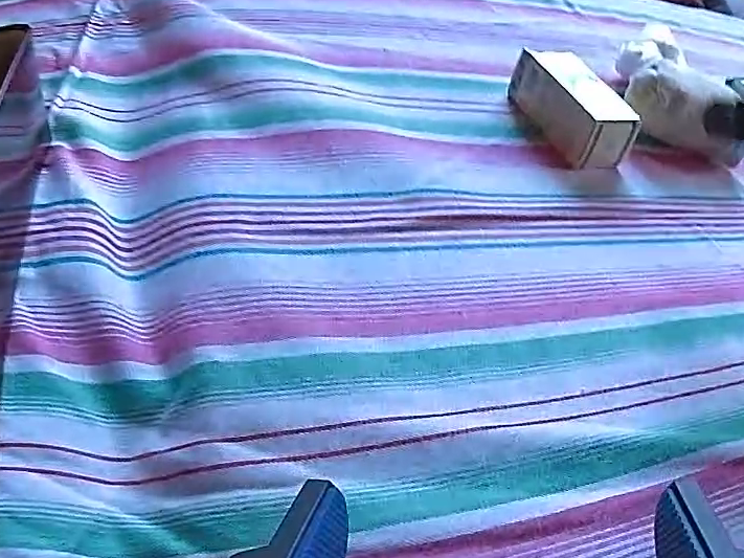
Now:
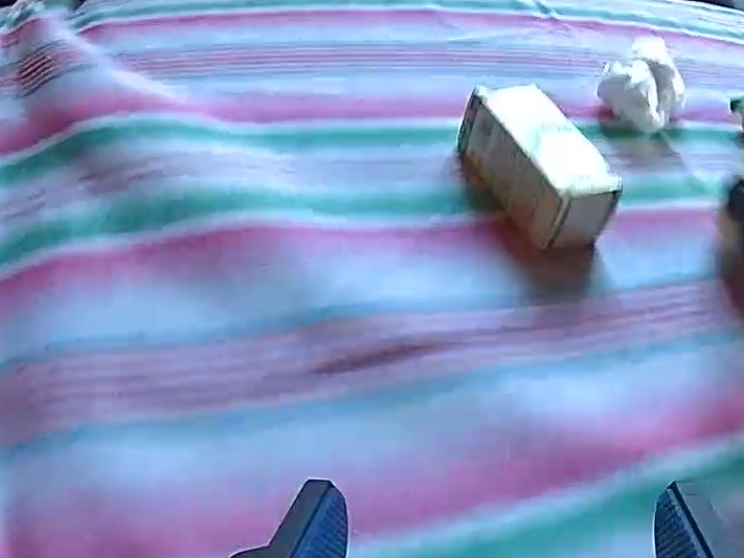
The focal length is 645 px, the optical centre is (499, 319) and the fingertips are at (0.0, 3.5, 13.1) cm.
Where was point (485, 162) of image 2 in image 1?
[531, 103]
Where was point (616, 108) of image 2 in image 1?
[631, 81]
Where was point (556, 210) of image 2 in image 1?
[588, 136]
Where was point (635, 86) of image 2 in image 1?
[646, 60]
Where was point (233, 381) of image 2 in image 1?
[350, 224]
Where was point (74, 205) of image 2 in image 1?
[200, 109]
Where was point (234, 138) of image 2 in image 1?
[330, 73]
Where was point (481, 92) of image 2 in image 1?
[529, 51]
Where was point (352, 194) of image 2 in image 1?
[428, 118]
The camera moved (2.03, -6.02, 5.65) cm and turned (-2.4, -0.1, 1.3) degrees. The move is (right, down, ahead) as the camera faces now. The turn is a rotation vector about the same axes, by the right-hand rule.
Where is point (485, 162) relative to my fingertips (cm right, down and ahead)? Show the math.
In image 1: (531, 103)
Lens distortion: too large to triangulate
Depth ≈ 25.4 cm
Right of the camera = (x - centre x) * depth / focal length = (485 - 499) * 25.4 / 645 = -0.6 cm
Down from the camera = (y - centre y) * depth / focal length = (162 - 319) * 25.4 / 645 = -6.2 cm
Offset = (right, down, depth) - fingertips = (-0.6, -6.2, 25.4) - (0.0, 3.5, 13.1) = (-0.6, -9.7, 12.3) cm
Between the fingers? no
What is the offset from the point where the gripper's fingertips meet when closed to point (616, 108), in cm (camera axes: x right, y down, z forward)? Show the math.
In image 1: (631, 81)
Lens distortion: too large to triangulate
Depth ≈ 31.1 cm
Right of the camera ≈ 6.0 cm
Down from the camera ≈ -10.7 cm
Offset = (right, down, depth) - fingertips = (6.0, -10.7, 31.1) - (0.0, 3.5, 13.1) = (6.0, -14.2, 18.0) cm
Between the fingers? no
